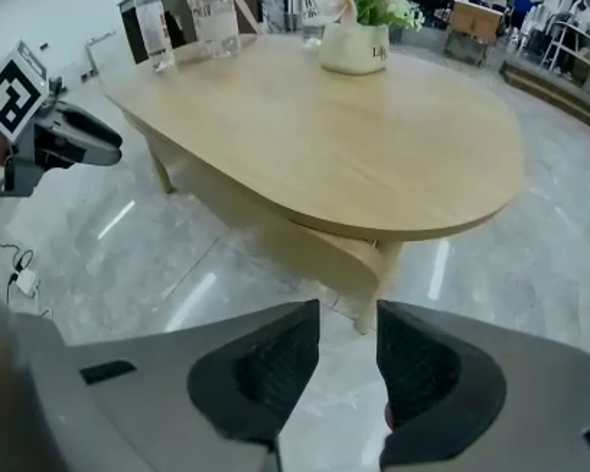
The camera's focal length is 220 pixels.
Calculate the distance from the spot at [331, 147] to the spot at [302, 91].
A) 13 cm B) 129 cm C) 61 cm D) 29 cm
A
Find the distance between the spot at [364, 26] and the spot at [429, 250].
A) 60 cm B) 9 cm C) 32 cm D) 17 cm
A
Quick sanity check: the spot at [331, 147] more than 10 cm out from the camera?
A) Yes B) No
A
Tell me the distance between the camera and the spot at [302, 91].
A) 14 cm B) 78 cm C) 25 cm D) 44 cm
C
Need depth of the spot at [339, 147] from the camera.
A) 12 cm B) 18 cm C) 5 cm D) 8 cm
B
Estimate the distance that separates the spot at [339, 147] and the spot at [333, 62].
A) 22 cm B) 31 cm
A
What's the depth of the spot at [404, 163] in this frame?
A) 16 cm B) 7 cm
A
